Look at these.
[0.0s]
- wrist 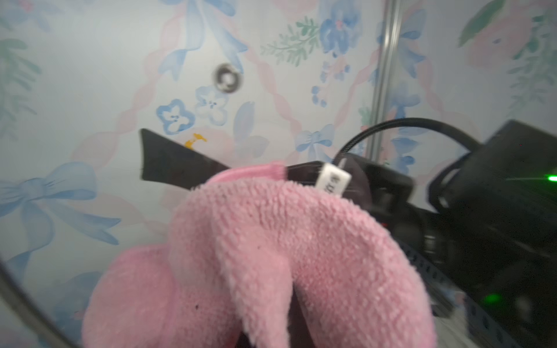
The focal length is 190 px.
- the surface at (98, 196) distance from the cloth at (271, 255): 16.1 inches.
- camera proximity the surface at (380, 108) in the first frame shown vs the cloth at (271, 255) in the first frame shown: The cloth at (271, 255) in the first frame shown.
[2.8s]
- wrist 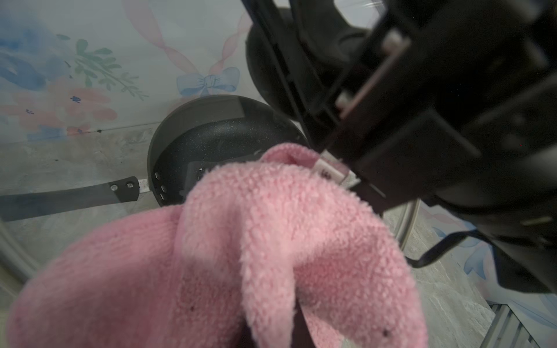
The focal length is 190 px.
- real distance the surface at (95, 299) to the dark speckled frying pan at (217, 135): 14.8 inches.
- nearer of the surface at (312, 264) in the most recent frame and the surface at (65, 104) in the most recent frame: The surface at (312, 264) in the most recent frame.
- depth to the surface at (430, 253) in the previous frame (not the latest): 4.8 inches.
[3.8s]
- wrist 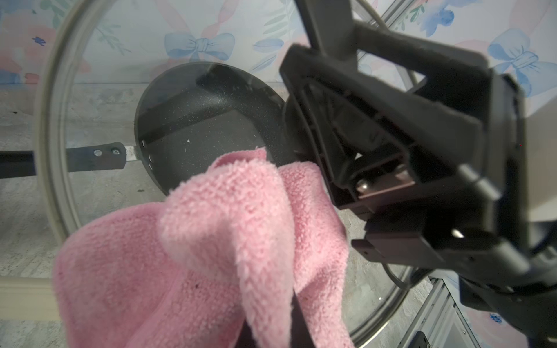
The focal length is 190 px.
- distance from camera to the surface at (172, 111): 13.7 inches.
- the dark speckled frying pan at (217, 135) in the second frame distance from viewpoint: 16.6 inches.
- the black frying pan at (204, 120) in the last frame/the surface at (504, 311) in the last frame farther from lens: The black frying pan at (204, 120) in the last frame.
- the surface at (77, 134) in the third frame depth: 12.5 inches.
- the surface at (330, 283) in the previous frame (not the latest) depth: 2.8 inches.
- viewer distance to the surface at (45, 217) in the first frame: 12.2 inches.
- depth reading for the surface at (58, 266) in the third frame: 3.2 inches.
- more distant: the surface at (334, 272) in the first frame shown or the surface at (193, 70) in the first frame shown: The surface at (193, 70) in the first frame shown.
